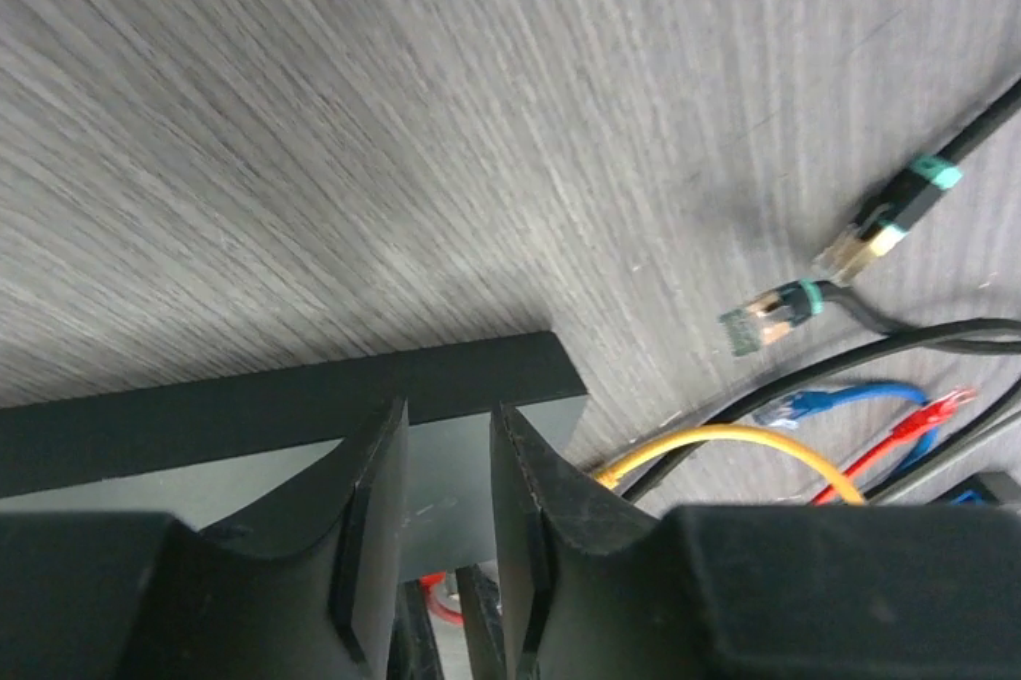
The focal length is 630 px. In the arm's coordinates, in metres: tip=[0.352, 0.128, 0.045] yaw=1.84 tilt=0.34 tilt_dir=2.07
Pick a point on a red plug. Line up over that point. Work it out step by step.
Red plug: at (940, 411)
Going straight down, the gripper lands at: (407, 322)
Error right in the picture ≈ 0.271 m
Error up in the picture ≈ -0.135 m
Picture right, in the arm's axes = (cos(yaw), sin(yaw)) = (cos(1.84), sin(1.84)) = (-0.266, 0.964)
Picture up, in the arm's axes = (-sin(yaw), cos(yaw)) = (-0.964, -0.266)
Move = error right * picture right + error up * picture up = 0.271 * (-0.266, 0.964) + (-0.135) * (-0.964, -0.266) = (0.058, 0.297) m
Target = tip + move = (0.352, 0.128) + (0.058, 0.297) = (0.410, 0.425) m
Distance to move = sqrt(0.058^2 + 0.297^2) = 0.303 m
Lined up already (within 0.02 m)? 0.303 >= 0.02, so no
